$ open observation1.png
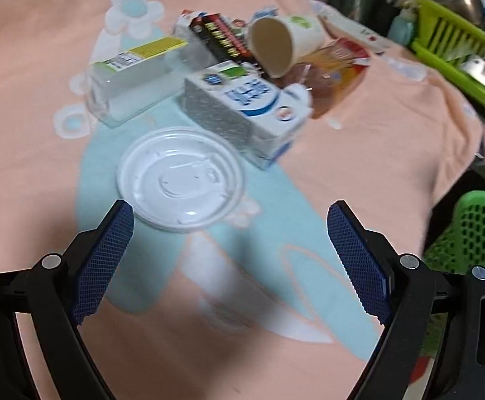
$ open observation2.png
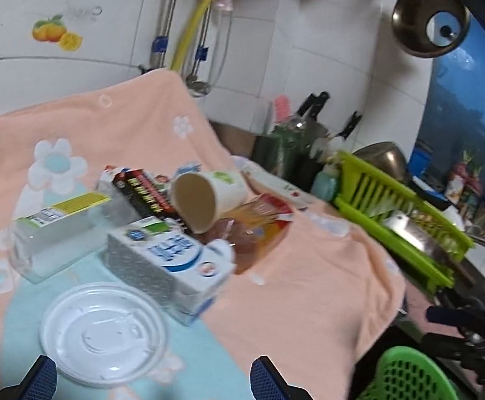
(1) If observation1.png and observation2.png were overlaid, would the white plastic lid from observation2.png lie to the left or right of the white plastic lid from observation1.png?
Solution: Left.
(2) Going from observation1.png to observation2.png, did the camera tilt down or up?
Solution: Up.
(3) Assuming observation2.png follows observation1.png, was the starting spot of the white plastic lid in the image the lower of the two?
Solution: No.
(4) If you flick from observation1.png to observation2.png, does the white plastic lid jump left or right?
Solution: Left.
